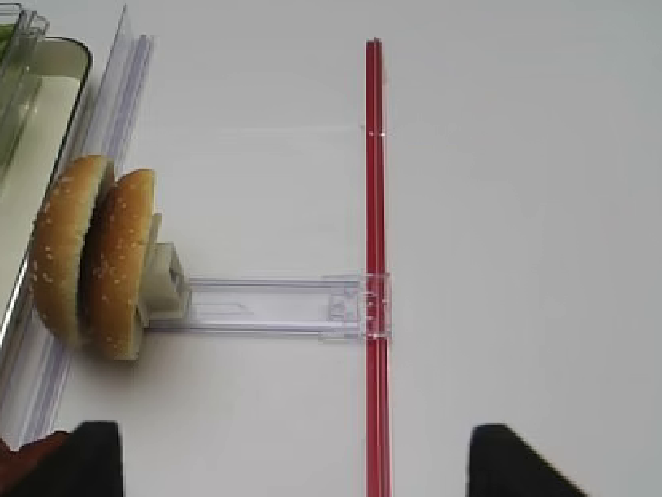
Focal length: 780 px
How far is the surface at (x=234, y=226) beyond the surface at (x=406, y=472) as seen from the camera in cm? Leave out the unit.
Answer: 9.5
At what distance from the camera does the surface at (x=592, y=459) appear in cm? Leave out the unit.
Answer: 35.9
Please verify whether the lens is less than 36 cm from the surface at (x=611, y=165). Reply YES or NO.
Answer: NO
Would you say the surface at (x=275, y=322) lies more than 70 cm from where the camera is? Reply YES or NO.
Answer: NO
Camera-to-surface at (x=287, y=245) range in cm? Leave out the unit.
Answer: 44.0
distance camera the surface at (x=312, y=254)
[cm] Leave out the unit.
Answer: 43.6
